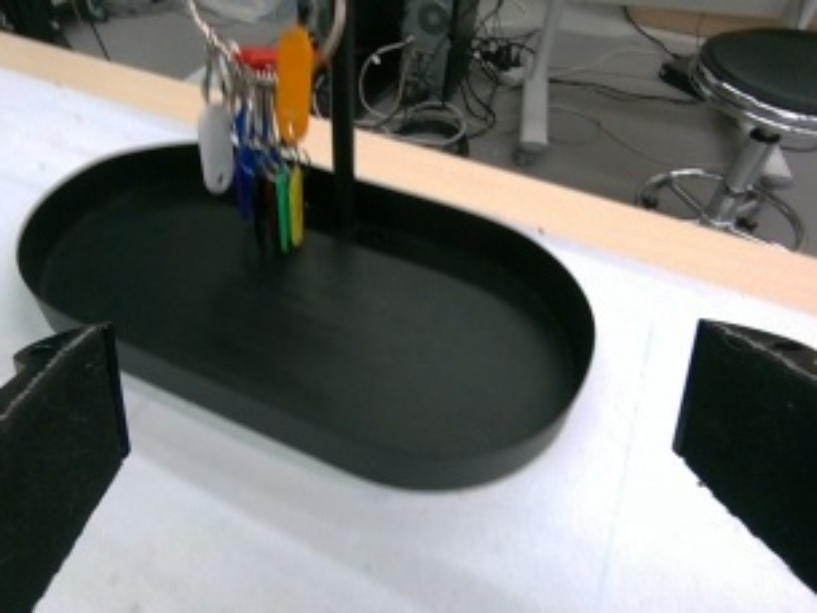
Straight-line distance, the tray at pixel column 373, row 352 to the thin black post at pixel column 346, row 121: 115 mm.
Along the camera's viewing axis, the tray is 290 mm out.
